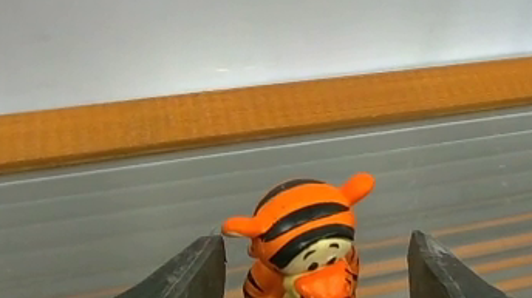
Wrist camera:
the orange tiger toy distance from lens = 13 cm
